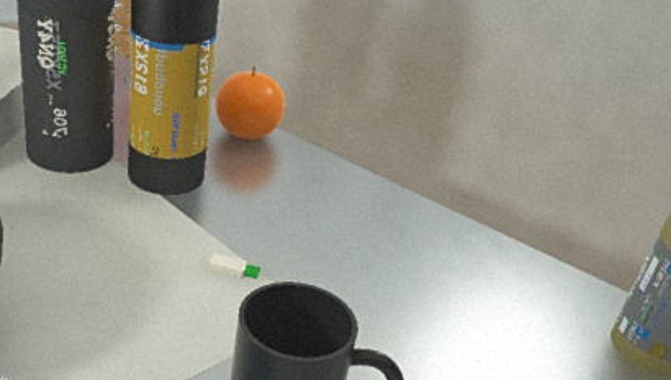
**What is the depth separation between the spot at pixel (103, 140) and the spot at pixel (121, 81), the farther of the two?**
7.2 in

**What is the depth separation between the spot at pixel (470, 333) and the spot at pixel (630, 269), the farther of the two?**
12.8 in

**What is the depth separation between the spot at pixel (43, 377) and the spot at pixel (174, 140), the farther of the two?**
7.6 in

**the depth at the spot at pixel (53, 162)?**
30.0 in

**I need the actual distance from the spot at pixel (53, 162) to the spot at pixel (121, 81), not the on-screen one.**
8.8 in

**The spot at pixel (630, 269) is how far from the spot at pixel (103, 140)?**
24.1 in

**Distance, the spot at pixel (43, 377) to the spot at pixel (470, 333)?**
13.1 in

